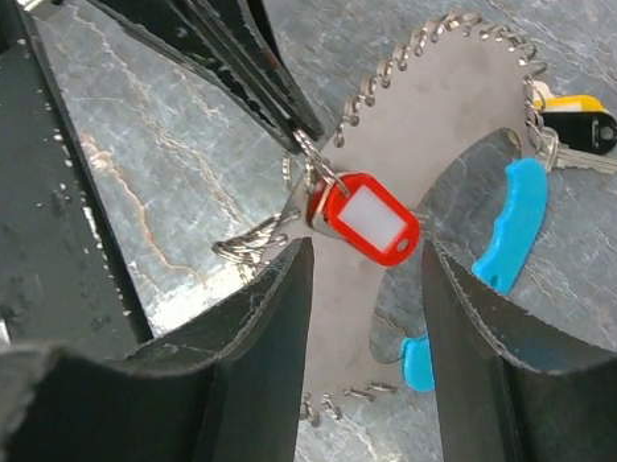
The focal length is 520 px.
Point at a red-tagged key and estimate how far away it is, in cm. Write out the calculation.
Position in the image: (369, 218)
Opposite edges: (351, 245), (384, 188)
Size in the image = sqrt((384 - 351)^2 + (245 - 188)^2) = 66 px
Real size: about 2.3 cm
Distance from the camera = focal length * real size / size in the image = 520 * 2.3 / 66 = 18.1 cm
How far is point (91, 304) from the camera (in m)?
0.266
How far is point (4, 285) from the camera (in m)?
0.272
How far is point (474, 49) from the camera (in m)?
0.208
